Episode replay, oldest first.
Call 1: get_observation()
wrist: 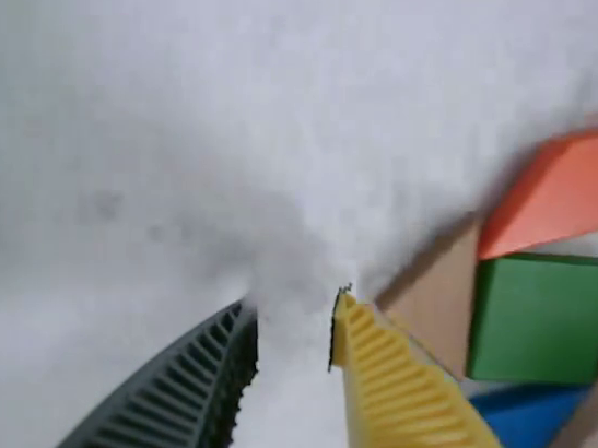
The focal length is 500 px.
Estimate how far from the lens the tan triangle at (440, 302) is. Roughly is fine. 13 centimeters
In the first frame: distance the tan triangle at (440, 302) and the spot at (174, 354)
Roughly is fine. 7 centimeters
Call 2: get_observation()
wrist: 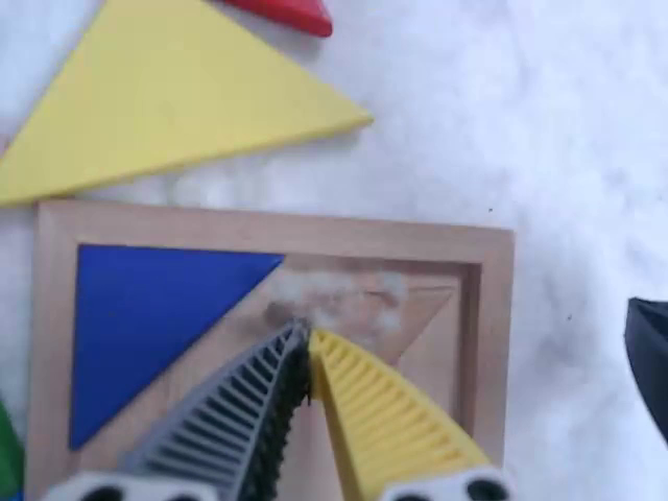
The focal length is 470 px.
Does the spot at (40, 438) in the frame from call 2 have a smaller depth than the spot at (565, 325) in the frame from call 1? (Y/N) Y
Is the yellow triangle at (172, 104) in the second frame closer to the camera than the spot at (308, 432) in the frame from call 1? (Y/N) Y
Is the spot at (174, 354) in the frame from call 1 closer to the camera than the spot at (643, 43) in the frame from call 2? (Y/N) Y
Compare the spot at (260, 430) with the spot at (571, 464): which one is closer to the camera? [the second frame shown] the spot at (260, 430)
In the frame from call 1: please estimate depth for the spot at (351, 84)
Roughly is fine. 12 centimeters
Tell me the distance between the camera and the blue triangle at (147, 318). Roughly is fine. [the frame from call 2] 11 centimeters
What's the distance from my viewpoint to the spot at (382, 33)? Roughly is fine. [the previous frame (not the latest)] 11 centimeters
